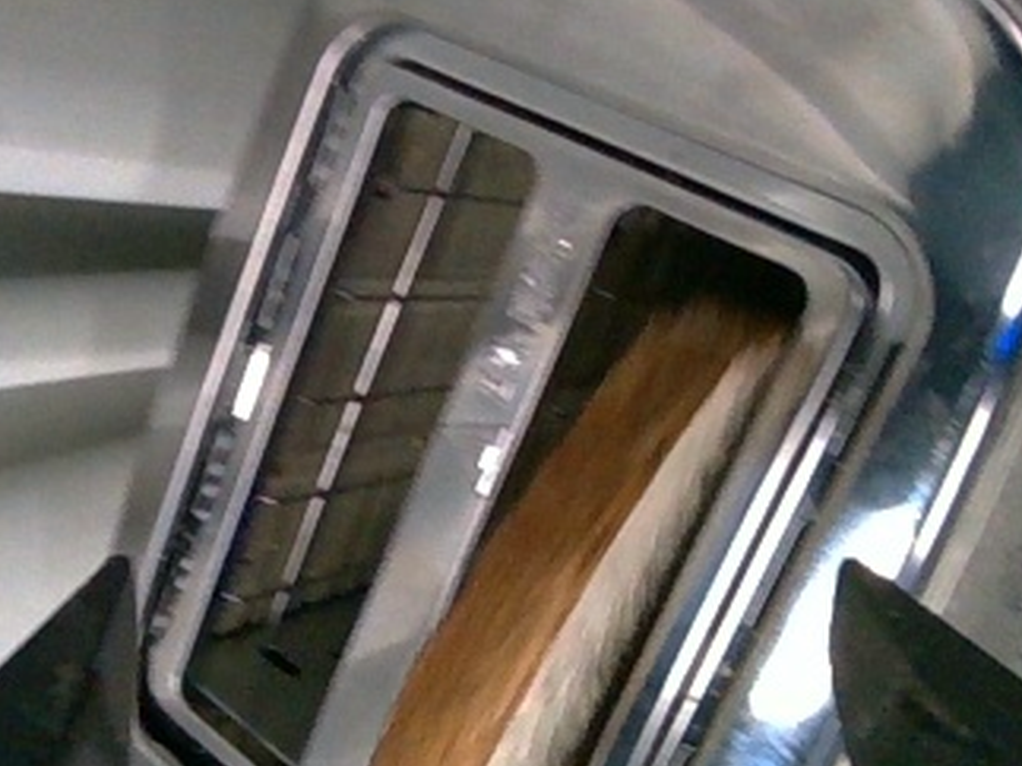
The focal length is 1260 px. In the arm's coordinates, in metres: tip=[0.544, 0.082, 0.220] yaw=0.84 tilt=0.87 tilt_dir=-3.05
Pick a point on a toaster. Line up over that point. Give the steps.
Toaster: at (599, 80)
Where the gripper would land: (959, 460)
Error right in the picture ≈ -0.067 m
Error up in the picture ≈ 0.070 m
Picture right, in the arm's axes = (cos(yaw), sin(yaw)) = (cos(0.84), sin(0.84)) = (0.667, 0.745)
Picture up, in the arm's axes = (-sin(yaw), cos(yaw)) = (-0.745, 0.667)
Move = error right × picture right + error up × picture up = -0.067 × (0.667, 0.745) + 0.070 × (-0.745, 0.667) = (-0.097, -0.003) m
New position = tip + move = (0.544, 0.082) + (-0.097, -0.003) = (0.447, 0.079) m
Length of the move = √((-0.097)² + (-0.003)²) = 0.097 m
Lined up to begin with (within 0.02 m)? 0.097 ≥ 0.02, so no
